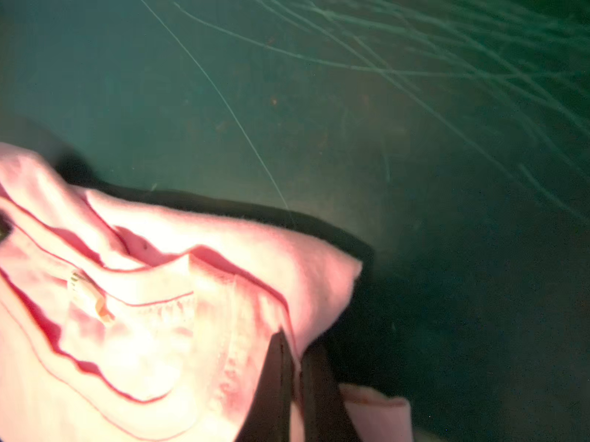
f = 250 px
**Question:** Would the surface at [407, 24] be more than 30 mm from the camera in this shot?
**Answer:** Yep

**Question:** How far is the surface at [478, 142] from me, looking through this camera?
**Answer:** 75 mm

**Question:** How far would I have to move to get from the surface at [172, 418] to the surface at [104, 322] in a straight line?
**Answer:** 56 mm

**Question:** Would you say the surface at [435, 48] or the surface at [42, 364] is farther from the camera?
**Answer:** The surface at [42, 364]

